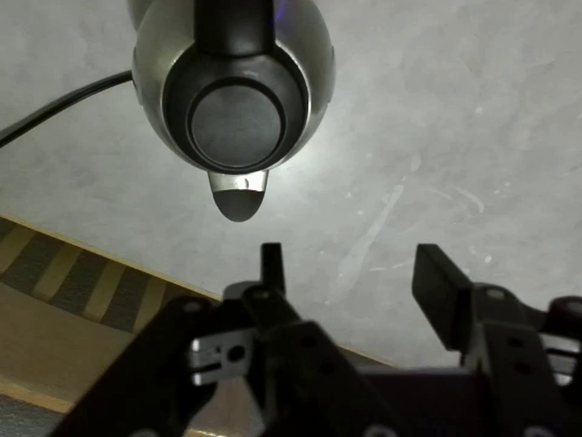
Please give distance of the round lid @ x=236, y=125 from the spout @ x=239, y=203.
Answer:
6.8 centimeters
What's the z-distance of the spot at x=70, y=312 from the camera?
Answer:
53.4 centimeters
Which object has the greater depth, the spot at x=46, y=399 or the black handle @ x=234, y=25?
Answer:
The spot at x=46, y=399
